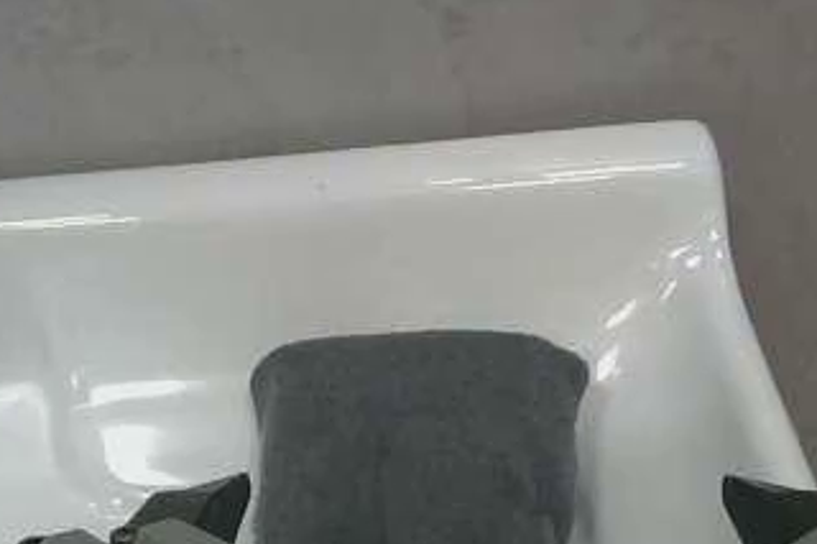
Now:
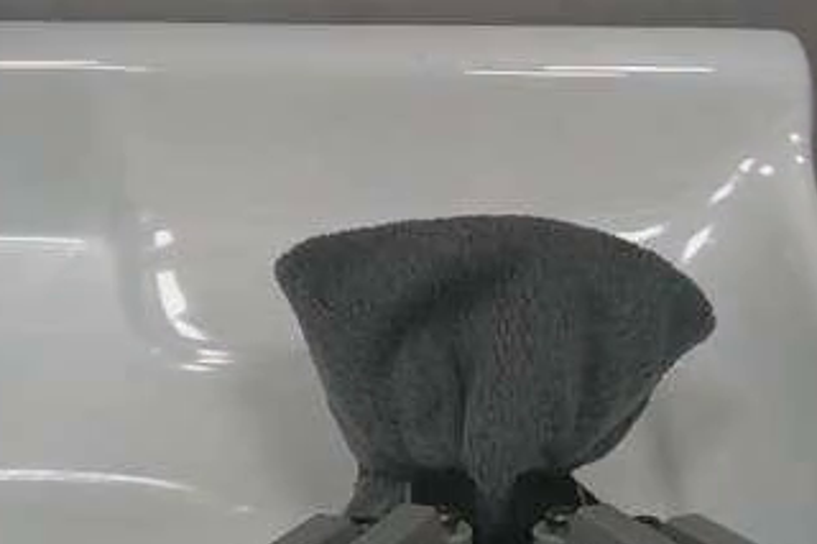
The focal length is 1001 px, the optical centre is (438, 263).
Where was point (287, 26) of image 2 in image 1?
[195, 165]
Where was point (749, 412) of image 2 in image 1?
[684, 518]
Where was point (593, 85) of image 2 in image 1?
[504, 195]
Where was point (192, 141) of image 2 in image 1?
[112, 287]
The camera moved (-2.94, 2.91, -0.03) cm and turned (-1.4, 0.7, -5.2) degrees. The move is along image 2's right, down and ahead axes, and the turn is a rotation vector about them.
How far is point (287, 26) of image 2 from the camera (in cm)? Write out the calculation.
Same point in image 1: (195, 165)
Lens distortion: small
Without the rotation = (195, 165) rotated by (1.4, -0.7, 5.2) degrees = (192, 118)
Shift in x = 192 - 287 = -95 px
Pixels from centre = 192 - 438 = -246 px
Depth = (focal length * move right - pixels from centre * move ahead) / shift = (1001 * (-2.94) - (-246) * (-0.03)) / (-95) = (-2942.94 - 7.38) / (-95) = -2950.32 / (-95) = 31.1 cm
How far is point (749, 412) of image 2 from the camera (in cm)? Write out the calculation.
Same point in image 1: (684, 518)
Lens distortion: small
Without the rotation = (684, 518) rotated by (1.4, -0.7, 5.2) degrees = (647, 512)
Shift in x = 647 - 749 = -102 px
Pixels from centre = 647 - 438 = 209 px
Depth = (focal length * move right - pixels from centre * move ahead) / shift = (1001 * (-2.94) - 209 * (-0.03)) / (-102) = (-2942.94 - (-6.27)) / (-102) = -2936.67 / (-102) = 28.8 cm
